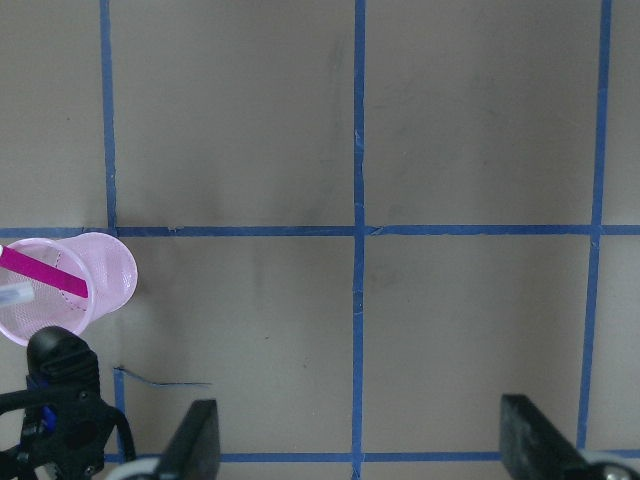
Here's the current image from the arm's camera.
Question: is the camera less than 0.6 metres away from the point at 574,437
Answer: yes

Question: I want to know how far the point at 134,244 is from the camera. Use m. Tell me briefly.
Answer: 0.466 metres from the camera.

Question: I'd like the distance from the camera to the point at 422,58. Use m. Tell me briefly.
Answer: 0.448 metres or so.

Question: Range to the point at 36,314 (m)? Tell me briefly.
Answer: 0.411 metres or so.

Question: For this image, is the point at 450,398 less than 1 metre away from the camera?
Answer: yes

